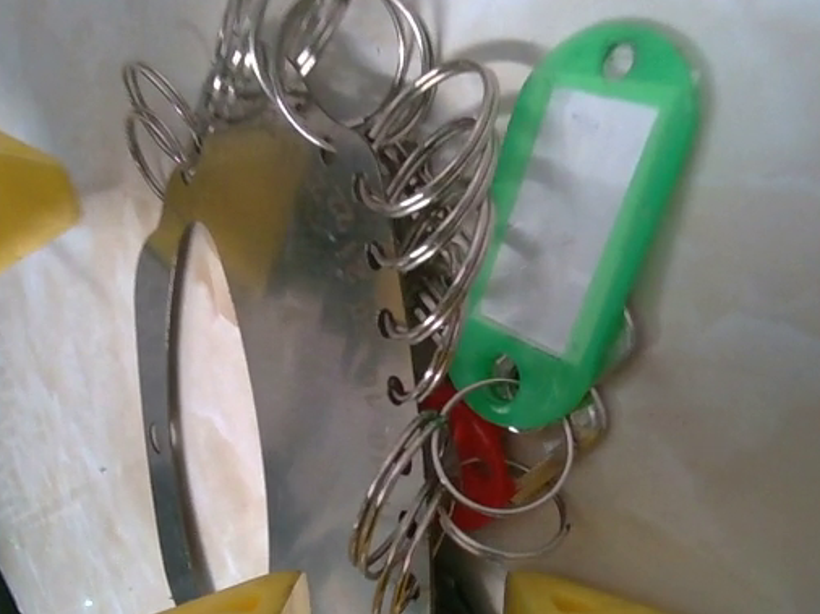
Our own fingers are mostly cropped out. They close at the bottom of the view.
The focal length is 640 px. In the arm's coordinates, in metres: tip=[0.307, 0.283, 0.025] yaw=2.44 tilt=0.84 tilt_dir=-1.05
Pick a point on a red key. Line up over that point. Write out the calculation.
Red key: at (472, 454)
Spot straight below the gripper: (428, 591)
Gap right in the picture ≈ 0.005 m
Gap up in the picture ≈ 0.022 m
Picture right, in the arm's axes = (cos(yaw), sin(yaw)) = (cos(2.44), sin(2.44)) = (-0.764, 0.645)
Picture up, in the arm's axes = (-sin(yaw), cos(yaw)) = (-0.645, -0.764)
Move = gap right × picture right + gap up × picture up = 0.005 × (-0.764, 0.645) + 0.022 × (-0.645, -0.764) = (-0.018, -0.014) m
Goal = tip + move = (0.307, 0.283) + (-0.018, -0.014) = (0.289, 0.269) m
Distance to move = √((-0.018)² + (-0.014)²) = 0.023 m
Lined up already (within 0.02 m)? 0.023 ≥ 0.02, so no
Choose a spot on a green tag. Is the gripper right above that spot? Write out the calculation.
Green tag: at (566, 227)
Spot straight below the gripper: (428, 591)
Gap right in the picture ≈ 0.019 m
Gap up in the picture ≈ 0.054 m
Picture right, in the arm's axes = (cos(yaw), sin(yaw)) = (cos(2.44), sin(2.44)) = (-0.764, 0.645)
Picture up, in the arm's axes = (-sin(yaw), cos(yaw)) = (-0.645, -0.764)
Move = gap right × picture right + gap up × picture up = 0.019 × (-0.764, 0.645) + 0.054 × (-0.645, -0.764) = (-0.049, -0.029) m
Goal = tip + move = (0.307, 0.283) + (-0.049, -0.029) = (0.258, 0.254) m
Distance to move = √((-0.049)² + (-0.029)²) = 0.057 m
Lined up (within 0.02 m)? 0.057 ≥ 0.02, so no
